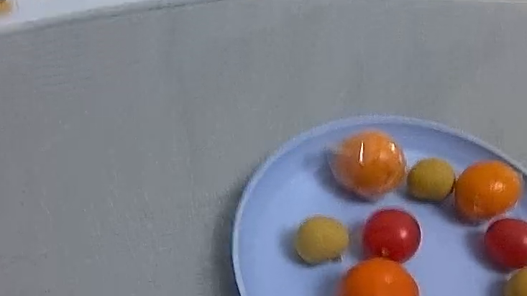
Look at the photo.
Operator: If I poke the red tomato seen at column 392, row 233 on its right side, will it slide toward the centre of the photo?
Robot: Yes
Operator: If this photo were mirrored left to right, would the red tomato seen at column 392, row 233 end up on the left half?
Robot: Yes
